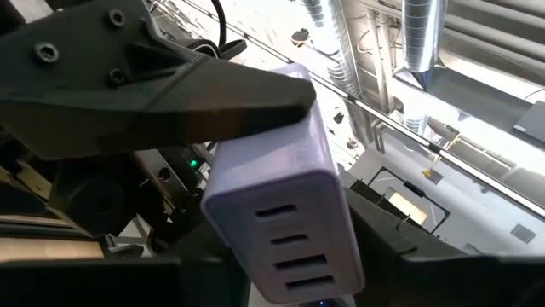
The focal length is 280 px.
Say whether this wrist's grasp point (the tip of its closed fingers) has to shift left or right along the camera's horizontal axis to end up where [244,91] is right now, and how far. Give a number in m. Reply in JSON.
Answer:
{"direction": "left", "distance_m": 0.019}

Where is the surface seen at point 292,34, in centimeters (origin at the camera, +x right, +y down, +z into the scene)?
(32.4, -180.7, 424.9)

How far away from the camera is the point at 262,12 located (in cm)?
416.6

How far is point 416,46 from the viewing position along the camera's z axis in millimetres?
2598

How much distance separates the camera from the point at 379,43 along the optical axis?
336.4 centimetres

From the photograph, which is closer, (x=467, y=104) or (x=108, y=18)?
(x=108, y=18)

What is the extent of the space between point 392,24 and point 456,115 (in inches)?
49.46

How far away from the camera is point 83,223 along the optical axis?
4.57 inches

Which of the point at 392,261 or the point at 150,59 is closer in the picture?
the point at 392,261

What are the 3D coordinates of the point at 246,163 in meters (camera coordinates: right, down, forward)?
(-0.006, 0.003, 0.066)

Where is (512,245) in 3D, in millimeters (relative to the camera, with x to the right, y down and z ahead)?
(3175, 1230, 3609)

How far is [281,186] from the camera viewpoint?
57 millimetres

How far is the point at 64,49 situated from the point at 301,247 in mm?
93

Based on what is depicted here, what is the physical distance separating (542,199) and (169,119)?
4672 millimetres

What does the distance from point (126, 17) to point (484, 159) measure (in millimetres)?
4463

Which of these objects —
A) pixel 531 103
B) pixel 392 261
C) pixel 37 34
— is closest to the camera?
pixel 392 261

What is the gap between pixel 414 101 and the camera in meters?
3.39

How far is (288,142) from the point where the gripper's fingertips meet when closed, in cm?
4.6

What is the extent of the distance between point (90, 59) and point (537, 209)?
459.5 centimetres

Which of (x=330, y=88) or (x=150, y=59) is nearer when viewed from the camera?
(x=150, y=59)

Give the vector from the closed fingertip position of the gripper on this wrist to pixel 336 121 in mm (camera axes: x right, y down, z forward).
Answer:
(1108, -538, 4624)

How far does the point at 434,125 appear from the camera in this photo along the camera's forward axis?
3.77 metres

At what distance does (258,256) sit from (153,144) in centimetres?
4.7

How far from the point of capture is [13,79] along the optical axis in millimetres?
76

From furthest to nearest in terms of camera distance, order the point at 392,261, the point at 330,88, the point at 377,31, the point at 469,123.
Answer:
the point at 330,88 → the point at 377,31 → the point at 469,123 → the point at 392,261

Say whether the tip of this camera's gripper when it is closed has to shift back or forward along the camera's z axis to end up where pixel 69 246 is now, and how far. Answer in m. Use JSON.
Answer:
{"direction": "forward", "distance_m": 0.378}

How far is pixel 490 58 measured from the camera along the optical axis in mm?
2645
